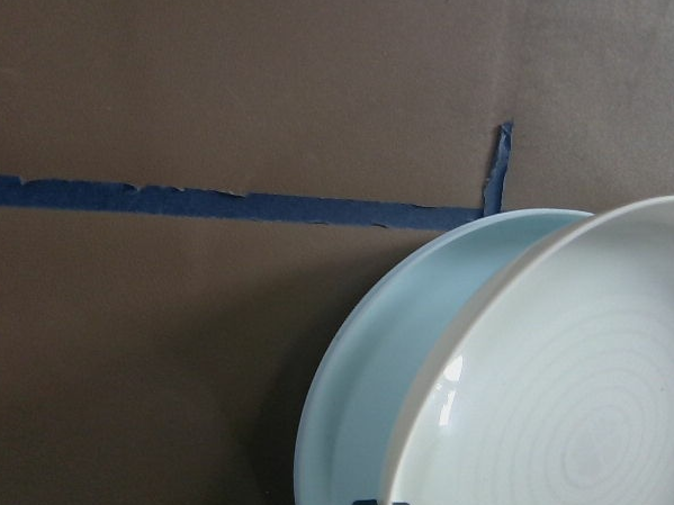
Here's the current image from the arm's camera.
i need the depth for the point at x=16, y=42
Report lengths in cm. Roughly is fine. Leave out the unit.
16
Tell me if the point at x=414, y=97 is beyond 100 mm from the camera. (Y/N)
Y.
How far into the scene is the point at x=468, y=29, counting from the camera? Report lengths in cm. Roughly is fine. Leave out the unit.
19
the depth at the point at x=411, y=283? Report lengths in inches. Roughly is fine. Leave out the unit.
8
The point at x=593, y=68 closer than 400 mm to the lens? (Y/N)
Y.
